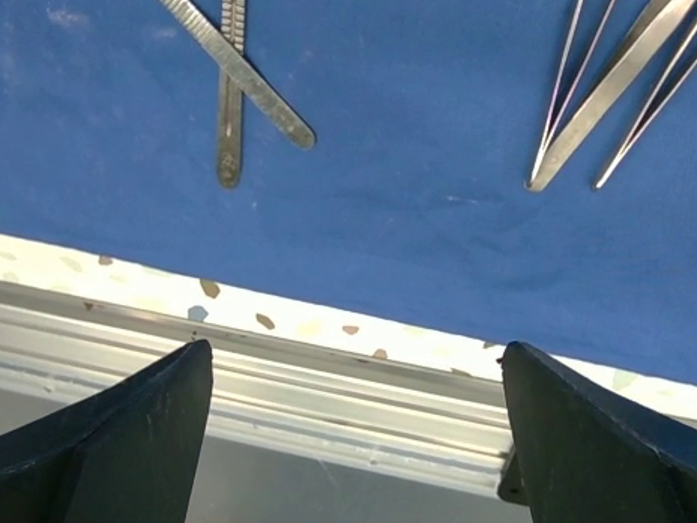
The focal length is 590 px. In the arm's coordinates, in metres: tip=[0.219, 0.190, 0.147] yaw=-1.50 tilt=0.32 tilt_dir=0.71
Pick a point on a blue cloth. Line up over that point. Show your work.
Blue cloth: at (44, 101)
Spot straight below the gripper: (418, 153)
Offset right in the picture ≈ -0.177 m
Offset up in the picture ≈ 0.012 m
Picture right, in the arm's axes = (cos(yaw), sin(yaw)) = (cos(-1.50), sin(-1.50)) = (0.071, -0.997)
Picture up, in the arm's axes = (-sin(yaw), cos(yaw)) = (0.997, 0.071)
Move = offset right · picture right + offset up · picture up = -0.177 · (0.071, -0.997) + 0.012 · (0.997, 0.071) = (-0.001, 0.177) m
Target = tip + move = (0.219, 0.190) + (-0.001, 0.177) = (0.218, 0.367) m
Length of the move = √((-0.001)² + 0.177²) = 0.177 m
Lined up before moving (within 0.02 m)? 0.177 ≥ 0.02, so no
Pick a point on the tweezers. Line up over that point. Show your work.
Tweezers: at (666, 12)
Spot straight below the gripper: (418, 153)
Offset right in the picture ≈ 0.083 m
Offset up in the picture ≈ 0.061 m
Picture right, in the arm's axes = (cos(yaw), sin(yaw)) = (cos(-1.50), sin(-1.50)) = (0.071, -0.997)
Picture up, in the arm's axes = (-sin(yaw), cos(yaw)) = (0.997, 0.071)
Move = offset right · picture right + offset up · picture up = 0.083 · (0.071, -0.997) + 0.061 · (0.997, 0.071) = (0.067, -0.078) m
Target = tip + move = (0.219, 0.190) + (0.067, -0.078) = (0.286, 0.112) m
Length of the move = √(0.067² + (-0.078)²) = 0.103 m
Lined up before moving (within 0.02 m)? 0.103 ≥ 0.02, so no
